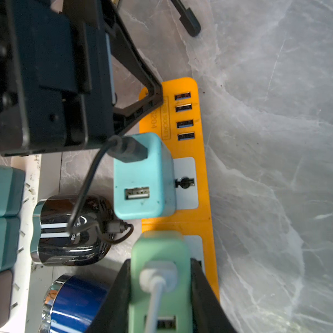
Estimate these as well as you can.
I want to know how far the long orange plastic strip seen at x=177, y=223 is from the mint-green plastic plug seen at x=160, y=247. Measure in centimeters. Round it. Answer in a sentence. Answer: distance from the long orange plastic strip seen at x=177, y=223 to the mint-green plastic plug seen at x=160, y=247 is roughly 5 cm
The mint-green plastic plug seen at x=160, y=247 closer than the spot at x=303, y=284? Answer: Yes
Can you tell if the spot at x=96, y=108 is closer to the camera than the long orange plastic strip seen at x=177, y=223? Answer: Yes
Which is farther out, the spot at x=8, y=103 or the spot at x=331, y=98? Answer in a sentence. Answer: In this photo, of the spot at x=8, y=103 and the spot at x=331, y=98, the more distant one is the spot at x=331, y=98.
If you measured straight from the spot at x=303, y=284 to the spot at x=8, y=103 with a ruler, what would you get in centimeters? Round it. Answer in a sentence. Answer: A string stretched from the spot at x=303, y=284 to the spot at x=8, y=103 would measure 19 cm.
